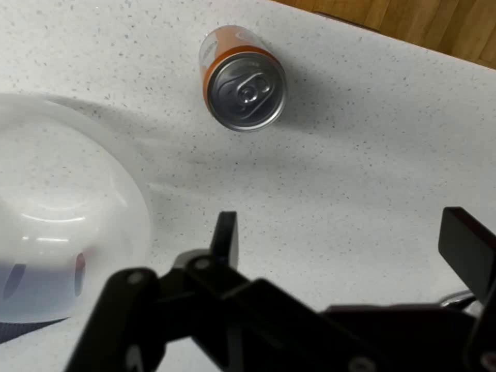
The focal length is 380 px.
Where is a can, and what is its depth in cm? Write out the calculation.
Position in the image: (243, 75)
Opposite edges: (202, 82), (284, 73)
Size in the image = √((284 - 202)² + (82 - 73)²) = 82 px
Actual size ≈ 5.2 cm
Depth = focal length · actual size / size in the image = 380 · 5.2 / 82 = 24.1 cm
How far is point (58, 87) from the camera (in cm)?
31.9
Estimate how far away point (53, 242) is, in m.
0.38
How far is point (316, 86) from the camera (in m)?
0.35
